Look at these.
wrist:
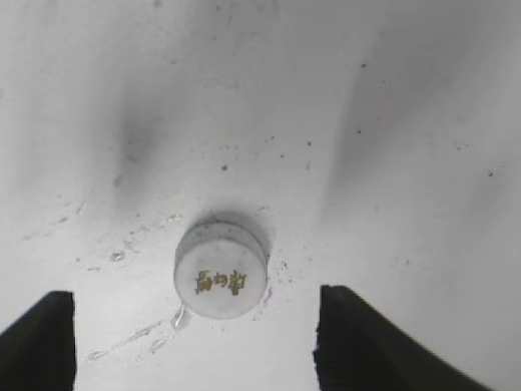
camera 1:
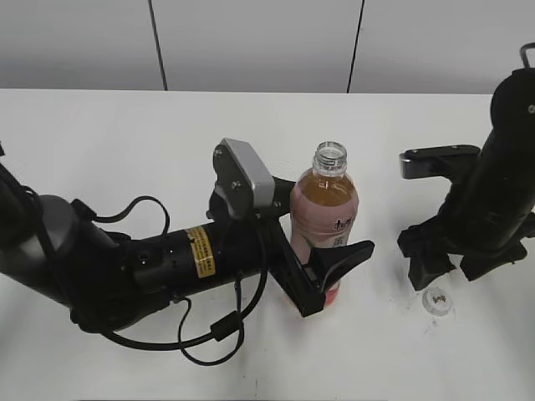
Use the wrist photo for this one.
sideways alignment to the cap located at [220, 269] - right: 0.7 cm
